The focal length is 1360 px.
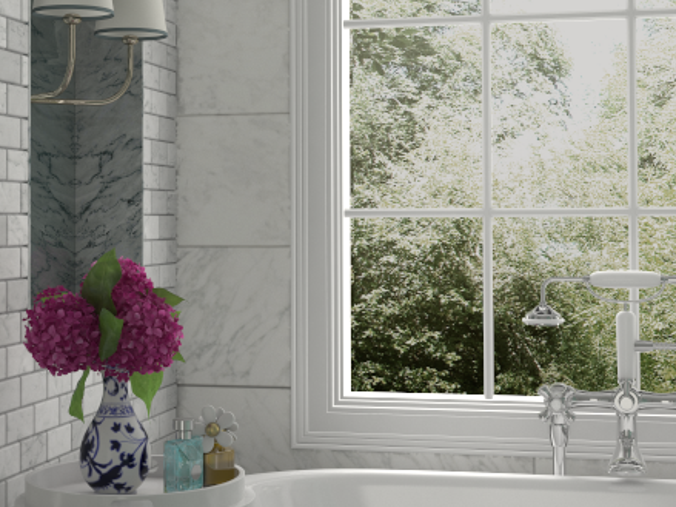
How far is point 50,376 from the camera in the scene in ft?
9.77

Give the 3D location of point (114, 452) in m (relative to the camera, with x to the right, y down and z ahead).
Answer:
(-0.42, 0.37, 2.56)

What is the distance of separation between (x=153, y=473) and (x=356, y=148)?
20.4 ft

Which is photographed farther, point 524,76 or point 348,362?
point 524,76

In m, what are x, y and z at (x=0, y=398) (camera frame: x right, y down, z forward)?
(-0.68, 0.29, 2.74)

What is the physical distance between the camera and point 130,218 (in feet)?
11.6

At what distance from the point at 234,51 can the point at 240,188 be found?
38cm

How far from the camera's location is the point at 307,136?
12.2 feet

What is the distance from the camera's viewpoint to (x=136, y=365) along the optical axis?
253cm

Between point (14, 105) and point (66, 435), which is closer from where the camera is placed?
point (14, 105)

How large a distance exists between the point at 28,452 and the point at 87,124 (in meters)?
1.02

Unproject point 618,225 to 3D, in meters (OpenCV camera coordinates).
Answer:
(1.75, -0.18, 8.56)

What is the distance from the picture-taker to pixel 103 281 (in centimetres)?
257

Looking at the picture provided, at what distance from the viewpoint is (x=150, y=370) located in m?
2.60

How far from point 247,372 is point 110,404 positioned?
47.4 inches

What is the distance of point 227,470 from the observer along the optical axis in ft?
27.3

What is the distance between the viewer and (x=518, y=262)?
870cm

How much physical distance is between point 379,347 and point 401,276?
481mm

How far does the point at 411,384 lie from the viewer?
8.85 meters

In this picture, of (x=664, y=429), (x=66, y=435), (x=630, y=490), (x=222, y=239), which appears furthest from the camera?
(x=222, y=239)

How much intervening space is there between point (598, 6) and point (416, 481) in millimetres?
5750

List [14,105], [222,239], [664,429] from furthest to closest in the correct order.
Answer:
[222,239] > [664,429] > [14,105]

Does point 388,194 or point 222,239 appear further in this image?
point 388,194
